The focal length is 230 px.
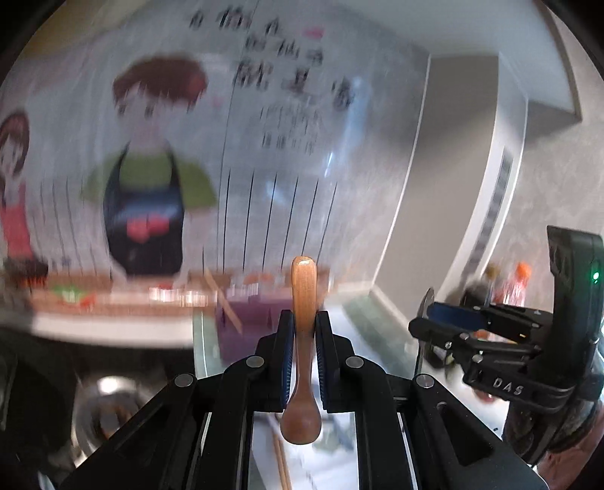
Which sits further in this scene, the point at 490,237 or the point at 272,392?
the point at 490,237

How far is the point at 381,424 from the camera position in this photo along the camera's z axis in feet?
0.16

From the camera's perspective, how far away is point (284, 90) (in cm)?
31.3

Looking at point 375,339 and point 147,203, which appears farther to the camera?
point 375,339

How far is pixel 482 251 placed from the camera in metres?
0.41

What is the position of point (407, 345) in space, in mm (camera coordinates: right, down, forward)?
(241, 208, 467)

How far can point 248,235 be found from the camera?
0.43 metres

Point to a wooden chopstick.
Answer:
(281, 464)

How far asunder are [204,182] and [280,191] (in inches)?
5.33

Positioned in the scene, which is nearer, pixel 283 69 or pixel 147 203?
pixel 283 69

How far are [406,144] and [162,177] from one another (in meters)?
0.49

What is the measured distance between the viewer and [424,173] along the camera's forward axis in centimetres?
43.8

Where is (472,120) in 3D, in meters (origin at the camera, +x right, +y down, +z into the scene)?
(0.323, -0.257, 0.298)

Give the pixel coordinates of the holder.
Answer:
(249, 324)

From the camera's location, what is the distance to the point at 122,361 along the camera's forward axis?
29.8 centimetres

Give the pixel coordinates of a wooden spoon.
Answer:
[301, 377]

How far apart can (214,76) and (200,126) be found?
88 mm

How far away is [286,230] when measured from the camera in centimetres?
45.0

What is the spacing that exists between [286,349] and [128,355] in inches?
16.72

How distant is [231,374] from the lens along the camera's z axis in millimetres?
71
